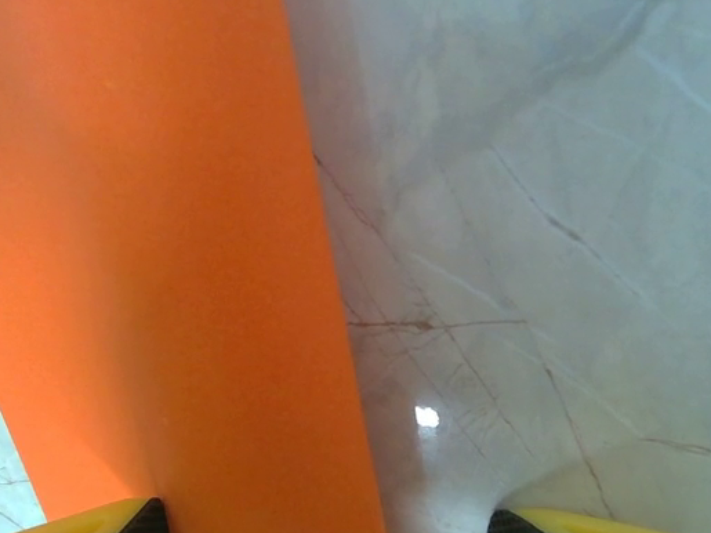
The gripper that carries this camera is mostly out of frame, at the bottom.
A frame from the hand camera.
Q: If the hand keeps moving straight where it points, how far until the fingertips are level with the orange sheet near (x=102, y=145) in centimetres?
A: 1.9 centimeters
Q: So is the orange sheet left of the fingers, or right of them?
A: left
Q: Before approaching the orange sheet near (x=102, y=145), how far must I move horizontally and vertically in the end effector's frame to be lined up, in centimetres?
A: left: 3.6 centimeters / up: 6.0 centimeters
